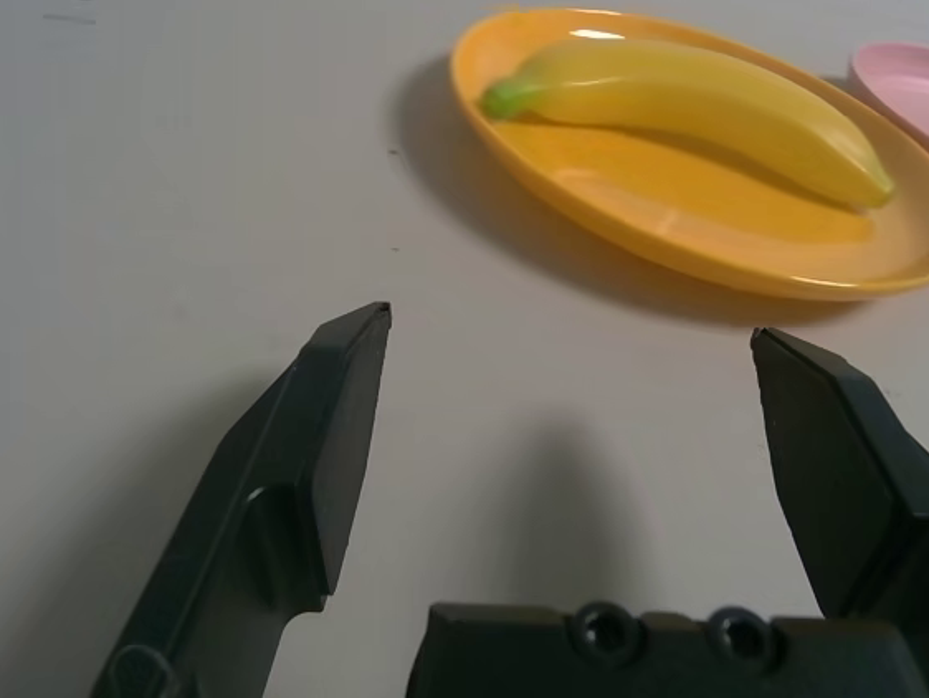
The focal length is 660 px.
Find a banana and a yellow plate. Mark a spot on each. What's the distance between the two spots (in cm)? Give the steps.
Banana: at (638, 85), depth ≈ 25.1 cm
Yellow plate: at (708, 217), depth ≈ 23.4 cm
Difference in the image plane ≈ 5.7 cm
Depth difference = 25.1 − 23.4 = 1.7 cm
Straight-line distance = √(difference in the image plane² + depth difference²) = √(5.7² + 1.7²) = 5.9 cm
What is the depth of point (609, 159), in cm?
24.9
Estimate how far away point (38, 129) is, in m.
0.199
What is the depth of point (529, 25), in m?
0.285
